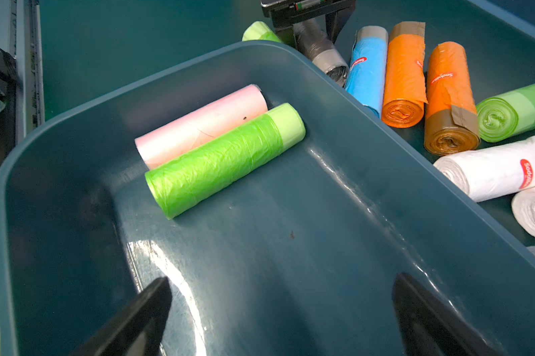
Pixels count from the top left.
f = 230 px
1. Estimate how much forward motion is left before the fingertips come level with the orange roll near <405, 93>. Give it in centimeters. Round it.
20 centimeters
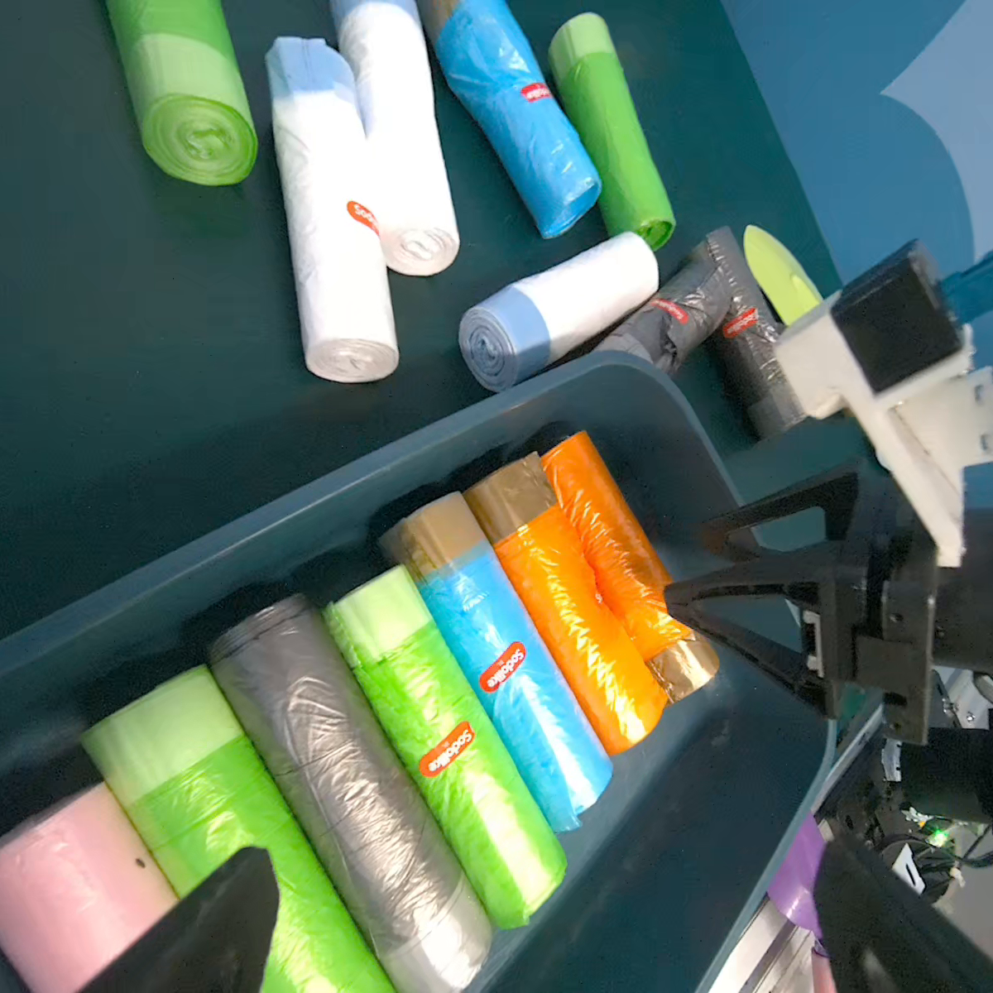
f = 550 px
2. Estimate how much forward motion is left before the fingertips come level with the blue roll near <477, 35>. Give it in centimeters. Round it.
33 centimeters
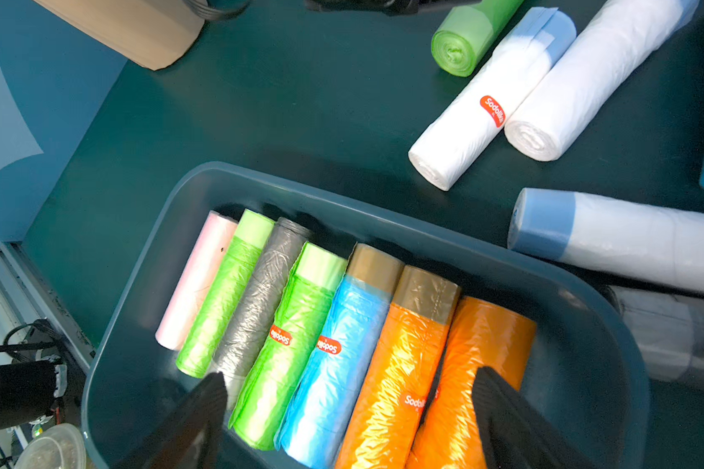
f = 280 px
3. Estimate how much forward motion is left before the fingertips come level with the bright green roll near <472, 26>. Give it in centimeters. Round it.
22 centimeters
